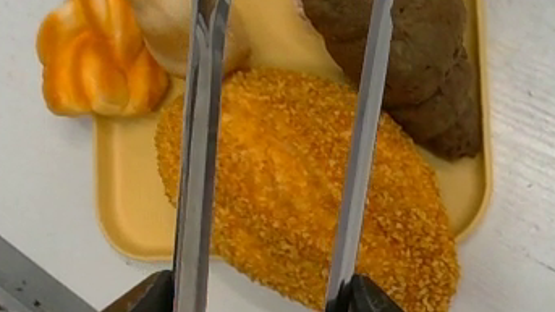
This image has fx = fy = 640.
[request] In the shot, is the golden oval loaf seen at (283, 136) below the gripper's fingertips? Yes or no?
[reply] no
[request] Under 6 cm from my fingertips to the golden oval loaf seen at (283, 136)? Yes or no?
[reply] no
